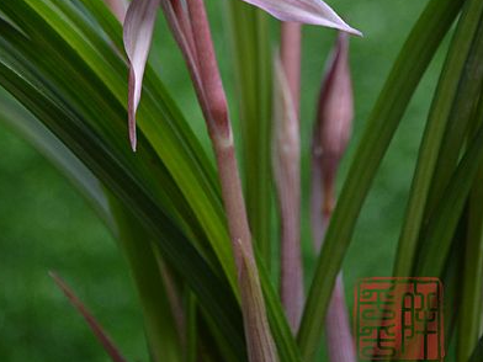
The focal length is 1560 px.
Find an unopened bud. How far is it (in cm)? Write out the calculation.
Position in the image: (333, 120)
Endpoints: (325, 216), (343, 33)
Apparent size = √((343 - 325)² + (216 - 33)²) = 184 px
Real size ≈ 3.5 cm
Depth = focal length · real size / apparent size = 1560 · 3.5 / 184 = 29.7 cm
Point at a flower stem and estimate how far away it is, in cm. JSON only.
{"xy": [235, 207], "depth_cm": 24.6}
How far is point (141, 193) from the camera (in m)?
0.256
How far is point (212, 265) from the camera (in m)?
0.263
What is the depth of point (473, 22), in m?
0.262
